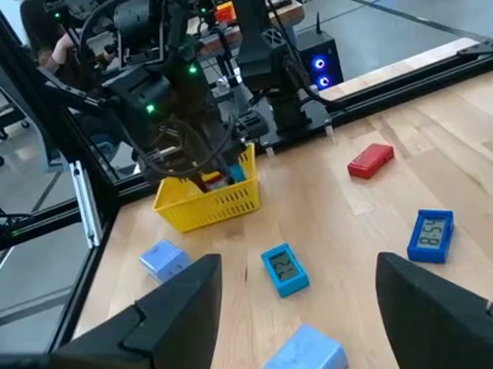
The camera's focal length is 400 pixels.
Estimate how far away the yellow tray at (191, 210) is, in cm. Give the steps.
Physical size: about 14.8 cm
Edges: (161, 214), (257, 175)
Apparent size = sqrt((257 - 161)^2 + (214 - 175)^2) = 104 px
Distance = focal length * physical size / apparent size = 400 * 14.8 / 104 = 56.9 cm
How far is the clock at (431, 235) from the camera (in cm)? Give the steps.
Physical size: about 3.6 cm
Edges: (413, 231), (450, 240)
Apparent size = sqrt((450 - 413)^2 + (240 - 231)^2) = 38 px
Distance = focal length * physical size / apparent size = 400 * 3.6 / 38 = 37.9 cm
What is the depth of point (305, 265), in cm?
44.5
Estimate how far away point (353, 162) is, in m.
0.555
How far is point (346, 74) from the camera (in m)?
3.266
